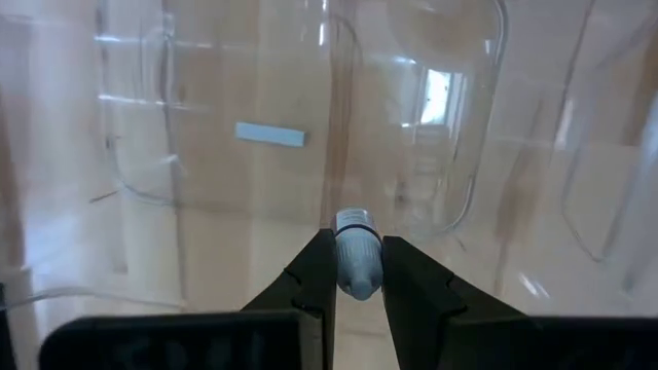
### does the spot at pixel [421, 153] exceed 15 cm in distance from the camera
Yes

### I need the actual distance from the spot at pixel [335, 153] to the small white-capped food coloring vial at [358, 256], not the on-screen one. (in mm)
About 107 mm apart.

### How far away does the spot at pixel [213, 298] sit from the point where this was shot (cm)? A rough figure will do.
The spot at pixel [213, 298] sits about 23 cm away.

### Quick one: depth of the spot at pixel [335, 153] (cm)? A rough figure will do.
I'd say 20 cm.

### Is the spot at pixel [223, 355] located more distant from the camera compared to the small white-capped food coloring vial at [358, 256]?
No

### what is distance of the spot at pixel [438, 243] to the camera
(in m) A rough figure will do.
0.20 m.

